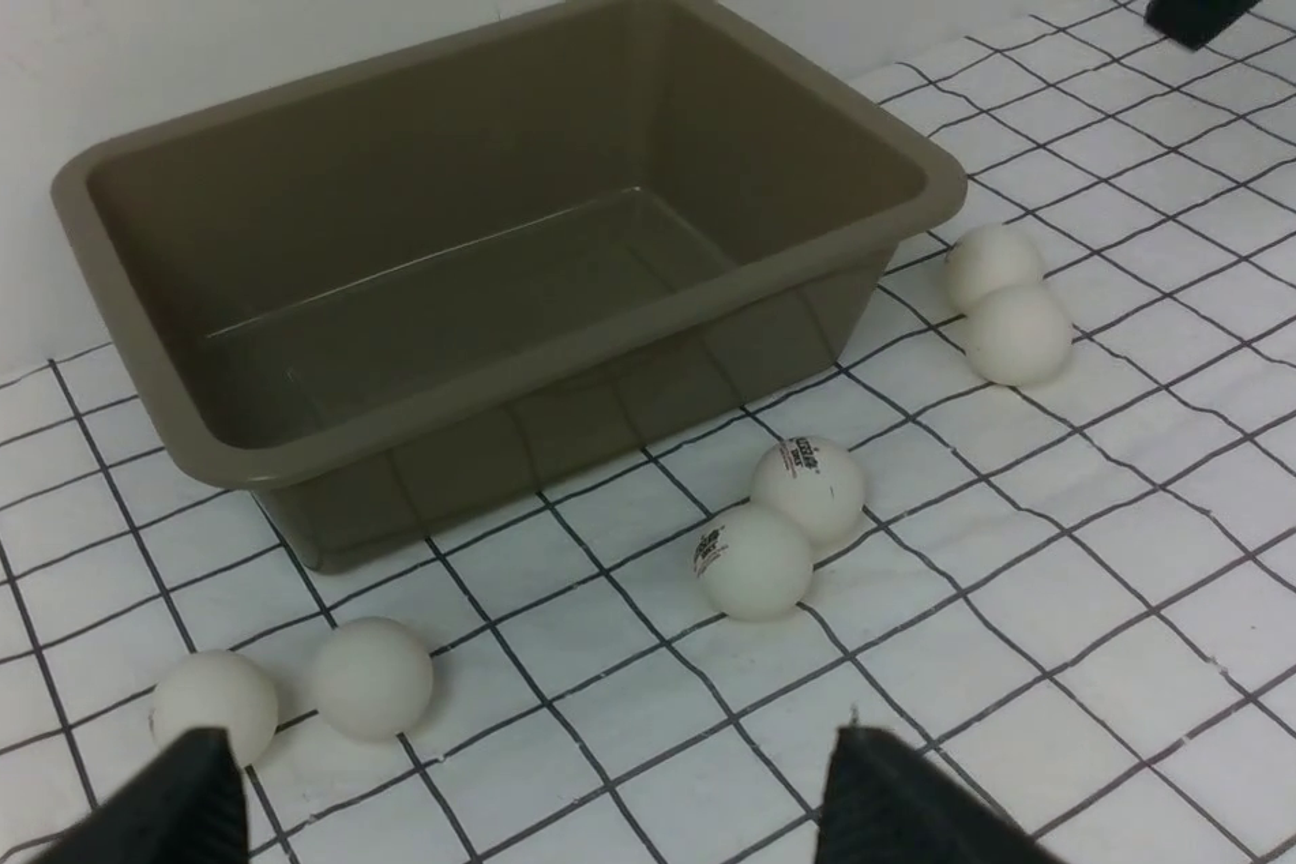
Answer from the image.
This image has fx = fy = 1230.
From the look of it, the table tennis ball at (x=751, y=553) is 406mm from the camera.
The table tennis ball at (x=751, y=553) is approximately 39mm in width.
